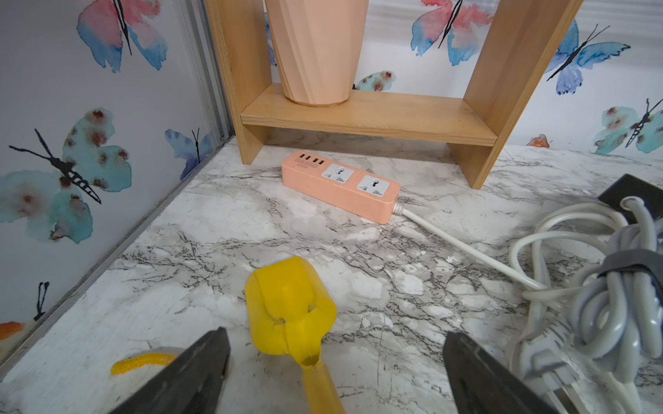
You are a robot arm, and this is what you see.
axial distance tip to the yellow scoop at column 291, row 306 (mm) = 66
TCP lateral offset to the yellow scoop (mm) = left by 33
